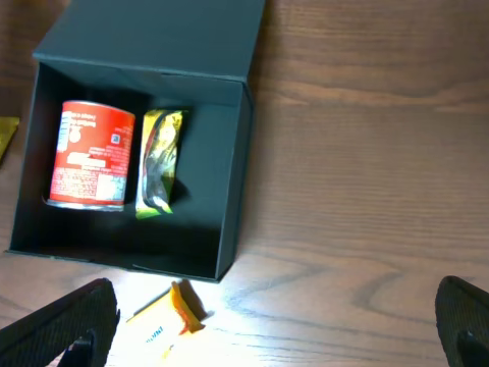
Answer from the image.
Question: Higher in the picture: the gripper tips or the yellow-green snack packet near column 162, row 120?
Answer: the yellow-green snack packet near column 162, row 120

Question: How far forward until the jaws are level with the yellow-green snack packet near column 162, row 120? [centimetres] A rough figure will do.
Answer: 26

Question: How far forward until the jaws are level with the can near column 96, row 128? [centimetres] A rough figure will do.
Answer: 23

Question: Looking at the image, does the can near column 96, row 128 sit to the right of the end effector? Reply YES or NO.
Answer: NO

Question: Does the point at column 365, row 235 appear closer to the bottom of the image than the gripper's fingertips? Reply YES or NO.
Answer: NO

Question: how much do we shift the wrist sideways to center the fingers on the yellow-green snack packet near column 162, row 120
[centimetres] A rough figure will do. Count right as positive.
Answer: -11

